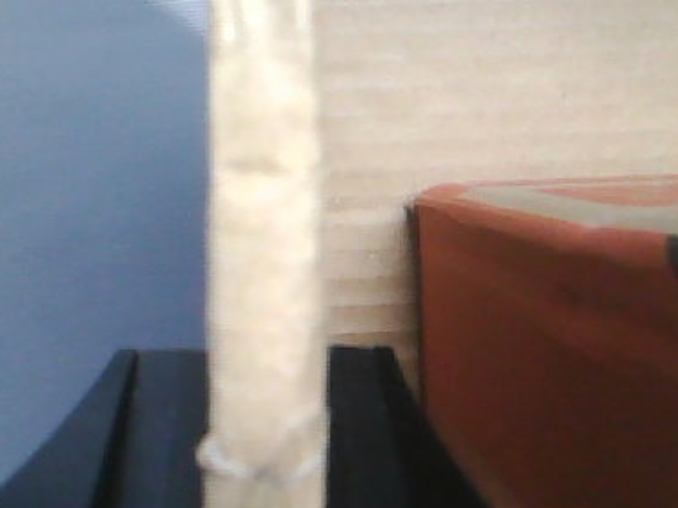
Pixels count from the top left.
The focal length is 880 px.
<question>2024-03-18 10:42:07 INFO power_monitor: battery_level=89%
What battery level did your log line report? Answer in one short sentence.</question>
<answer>The log line reported a battery level of 89%.</answer>
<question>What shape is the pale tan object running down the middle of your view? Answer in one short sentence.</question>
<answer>It is a long, narrow, upright strip.</answer>
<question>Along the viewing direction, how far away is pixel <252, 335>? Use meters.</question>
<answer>Estimated at 0.081 m.</answer>
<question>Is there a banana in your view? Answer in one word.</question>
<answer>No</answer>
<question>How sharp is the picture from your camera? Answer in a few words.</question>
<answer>Blurry and low in detail.</answer>
